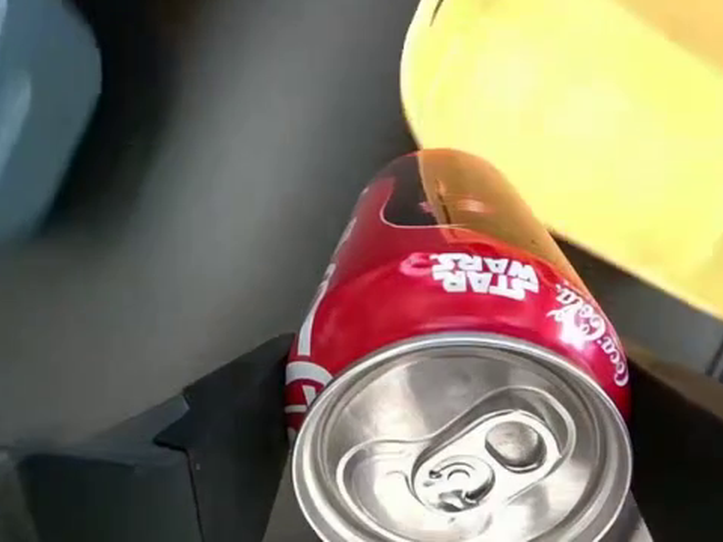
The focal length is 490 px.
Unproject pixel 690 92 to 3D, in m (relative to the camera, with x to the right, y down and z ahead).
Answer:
(0.237, -0.129, 0.331)

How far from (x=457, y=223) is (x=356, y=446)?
0.146 ft

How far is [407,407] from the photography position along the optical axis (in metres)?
0.077

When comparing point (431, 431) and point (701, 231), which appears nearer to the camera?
point (431, 431)

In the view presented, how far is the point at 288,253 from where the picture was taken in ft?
1.123

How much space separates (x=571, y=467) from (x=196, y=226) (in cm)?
30.4

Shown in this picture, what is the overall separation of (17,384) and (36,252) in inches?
3.63

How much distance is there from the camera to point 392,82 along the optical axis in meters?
0.329

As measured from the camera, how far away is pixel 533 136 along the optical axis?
334mm

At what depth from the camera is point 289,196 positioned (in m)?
0.337

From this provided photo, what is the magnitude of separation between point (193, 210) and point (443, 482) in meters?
0.296

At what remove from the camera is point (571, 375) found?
0.232 feet

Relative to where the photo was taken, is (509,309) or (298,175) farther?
(298,175)

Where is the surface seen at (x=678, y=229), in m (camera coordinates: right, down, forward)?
(0.236, -0.031, 0.343)

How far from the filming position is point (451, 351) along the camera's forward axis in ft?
0.239

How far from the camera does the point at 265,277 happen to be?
1.128 feet
